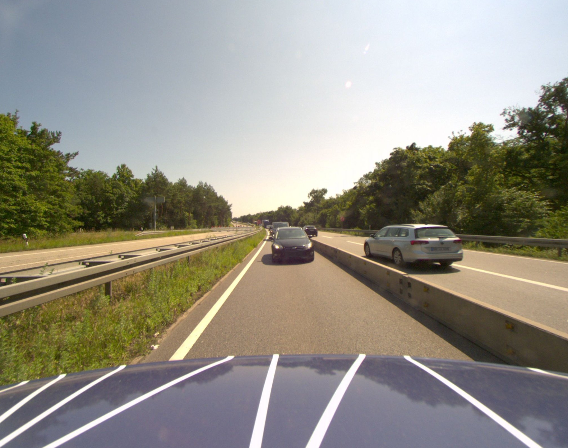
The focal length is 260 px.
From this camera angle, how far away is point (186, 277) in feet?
22.7

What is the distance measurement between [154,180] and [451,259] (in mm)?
63884

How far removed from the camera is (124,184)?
58.1 metres

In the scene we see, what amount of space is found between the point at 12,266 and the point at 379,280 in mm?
12270

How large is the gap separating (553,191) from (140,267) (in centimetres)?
3345

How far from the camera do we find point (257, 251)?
1690 cm

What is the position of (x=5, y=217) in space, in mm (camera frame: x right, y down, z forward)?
(-19585, -415, 17355)

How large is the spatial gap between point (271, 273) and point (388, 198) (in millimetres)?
30001

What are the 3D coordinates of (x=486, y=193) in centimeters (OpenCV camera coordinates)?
(1507, -227, 1951)

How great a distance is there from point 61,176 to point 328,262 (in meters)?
27.0

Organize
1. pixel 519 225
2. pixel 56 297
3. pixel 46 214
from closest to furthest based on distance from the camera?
pixel 56 297 < pixel 519 225 < pixel 46 214

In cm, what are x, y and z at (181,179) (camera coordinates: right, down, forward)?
(-2900, -1237, 7106)

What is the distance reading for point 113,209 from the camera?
55335mm

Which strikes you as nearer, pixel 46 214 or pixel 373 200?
pixel 46 214

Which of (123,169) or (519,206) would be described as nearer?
(519,206)

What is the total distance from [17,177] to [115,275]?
70.3 feet

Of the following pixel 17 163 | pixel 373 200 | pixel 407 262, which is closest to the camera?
pixel 407 262

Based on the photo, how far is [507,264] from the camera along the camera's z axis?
18.9 ft

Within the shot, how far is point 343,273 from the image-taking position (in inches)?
341

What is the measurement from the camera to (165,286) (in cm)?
572

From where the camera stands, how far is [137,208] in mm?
60318

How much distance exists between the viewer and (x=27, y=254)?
1351cm

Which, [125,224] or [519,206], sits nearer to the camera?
[519,206]
